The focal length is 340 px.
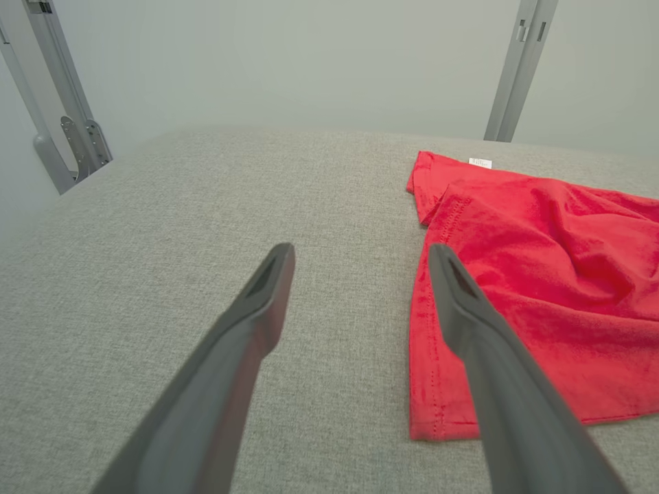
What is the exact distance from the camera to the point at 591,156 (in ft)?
1.253

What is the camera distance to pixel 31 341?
20.2 centimetres

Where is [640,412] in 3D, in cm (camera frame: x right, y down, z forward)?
(16.2, 8.6, 16.0)

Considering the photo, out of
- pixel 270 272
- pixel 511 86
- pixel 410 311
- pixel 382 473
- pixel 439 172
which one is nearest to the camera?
pixel 270 272

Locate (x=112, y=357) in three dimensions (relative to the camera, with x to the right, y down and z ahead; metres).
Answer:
(-0.122, 0.062, 0.195)

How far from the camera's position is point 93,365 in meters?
0.192

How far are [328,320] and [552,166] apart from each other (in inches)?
12.62

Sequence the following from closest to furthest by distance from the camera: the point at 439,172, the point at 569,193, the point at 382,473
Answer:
the point at 382,473, the point at 569,193, the point at 439,172

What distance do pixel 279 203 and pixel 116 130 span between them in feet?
2.341

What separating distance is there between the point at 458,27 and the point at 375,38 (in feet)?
0.524

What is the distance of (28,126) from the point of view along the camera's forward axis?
66.1 centimetres

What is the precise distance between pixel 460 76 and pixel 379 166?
1.529ft

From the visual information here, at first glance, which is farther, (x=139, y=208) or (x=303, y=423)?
(x=139, y=208)

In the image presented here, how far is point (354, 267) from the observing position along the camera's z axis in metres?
0.239

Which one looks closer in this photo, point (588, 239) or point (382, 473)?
point (382, 473)

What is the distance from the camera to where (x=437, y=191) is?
301 mm

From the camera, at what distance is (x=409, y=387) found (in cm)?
17.2

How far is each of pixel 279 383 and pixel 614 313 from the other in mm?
196

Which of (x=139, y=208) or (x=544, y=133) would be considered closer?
(x=139, y=208)

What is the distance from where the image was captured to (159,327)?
0.208 meters

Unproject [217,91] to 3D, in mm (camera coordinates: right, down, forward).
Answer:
(-238, -333, 722)

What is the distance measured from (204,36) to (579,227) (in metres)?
0.715

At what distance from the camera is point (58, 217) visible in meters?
0.292
